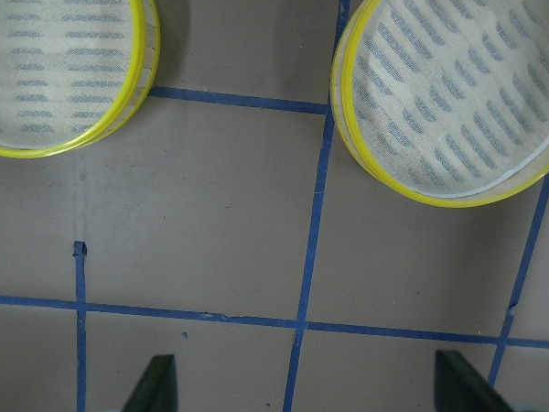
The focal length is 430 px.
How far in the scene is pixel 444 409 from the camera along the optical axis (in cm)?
13.8

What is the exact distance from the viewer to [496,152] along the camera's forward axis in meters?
0.411

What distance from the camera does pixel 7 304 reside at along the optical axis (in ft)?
1.520

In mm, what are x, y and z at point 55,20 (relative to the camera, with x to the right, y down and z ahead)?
(-190, -161, 367)

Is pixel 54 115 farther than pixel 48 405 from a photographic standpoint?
No

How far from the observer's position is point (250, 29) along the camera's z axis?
0.399 m

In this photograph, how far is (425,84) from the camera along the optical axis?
393 mm

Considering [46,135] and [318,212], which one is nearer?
[46,135]

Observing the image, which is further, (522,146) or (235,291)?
(235,291)

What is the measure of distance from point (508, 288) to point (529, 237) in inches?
2.42

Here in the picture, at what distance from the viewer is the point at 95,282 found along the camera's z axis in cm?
45.9

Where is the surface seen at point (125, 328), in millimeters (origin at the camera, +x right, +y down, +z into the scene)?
(-167, 137, 475)

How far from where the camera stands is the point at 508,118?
1.323ft

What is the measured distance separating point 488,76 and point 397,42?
0.298 ft

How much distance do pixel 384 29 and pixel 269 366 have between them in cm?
37.5

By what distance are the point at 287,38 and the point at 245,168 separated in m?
0.129

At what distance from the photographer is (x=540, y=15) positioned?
37.8 centimetres

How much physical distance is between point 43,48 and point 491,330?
21.39 inches

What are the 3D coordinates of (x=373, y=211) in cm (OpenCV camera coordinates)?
(10.4, 0.5, 44.8)

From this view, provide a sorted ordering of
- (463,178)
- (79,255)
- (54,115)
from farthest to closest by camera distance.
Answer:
(79,255) → (463,178) → (54,115)

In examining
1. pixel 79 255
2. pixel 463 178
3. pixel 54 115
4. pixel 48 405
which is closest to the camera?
pixel 54 115

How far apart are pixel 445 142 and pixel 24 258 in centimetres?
44.7

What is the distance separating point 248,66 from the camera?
1.335ft
